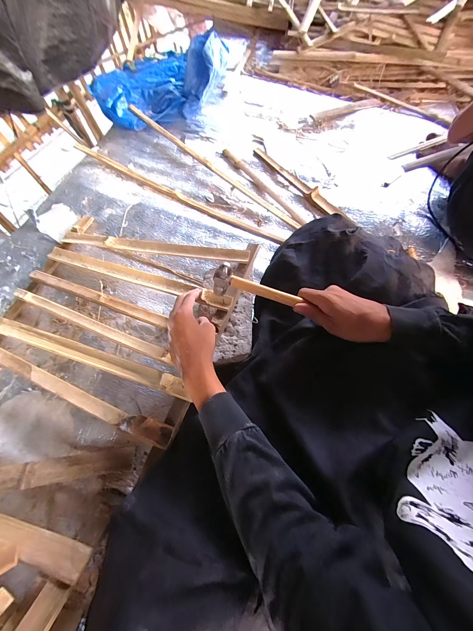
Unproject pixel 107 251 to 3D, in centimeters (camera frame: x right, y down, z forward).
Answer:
(-35.1, -17.3, 66.7)

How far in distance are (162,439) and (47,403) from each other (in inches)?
11.10

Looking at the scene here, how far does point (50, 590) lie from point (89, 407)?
24.0 cm

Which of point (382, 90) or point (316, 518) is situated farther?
point (382, 90)

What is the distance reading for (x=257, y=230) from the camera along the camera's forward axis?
70.1cm

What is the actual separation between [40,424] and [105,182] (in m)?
0.690

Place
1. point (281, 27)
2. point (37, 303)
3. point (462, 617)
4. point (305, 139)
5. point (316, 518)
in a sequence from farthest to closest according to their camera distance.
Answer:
point (281, 27), point (305, 139), point (37, 303), point (316, 518), point (462, 617)

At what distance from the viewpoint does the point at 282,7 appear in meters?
1.001

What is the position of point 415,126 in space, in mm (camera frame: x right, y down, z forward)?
(642, -678, 879)

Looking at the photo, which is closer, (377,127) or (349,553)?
(349,553)

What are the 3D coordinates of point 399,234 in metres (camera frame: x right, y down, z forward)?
(0.450, -0.223, 0.679)

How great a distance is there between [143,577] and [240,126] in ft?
3.788

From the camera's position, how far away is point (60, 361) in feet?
1.768

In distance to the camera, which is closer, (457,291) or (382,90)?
(457,291)

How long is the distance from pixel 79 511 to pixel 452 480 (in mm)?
561

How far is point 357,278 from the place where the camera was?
42.5 centimetres

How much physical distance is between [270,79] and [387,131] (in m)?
0.537

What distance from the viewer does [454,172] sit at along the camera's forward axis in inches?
29.00

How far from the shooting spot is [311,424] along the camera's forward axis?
36.1 centimetres

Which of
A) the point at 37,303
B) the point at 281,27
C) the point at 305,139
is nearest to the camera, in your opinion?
the point at 37,303

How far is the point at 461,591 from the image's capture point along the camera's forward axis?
0.169 meters

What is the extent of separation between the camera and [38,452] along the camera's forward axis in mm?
462

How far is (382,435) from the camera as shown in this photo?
323 millimetres
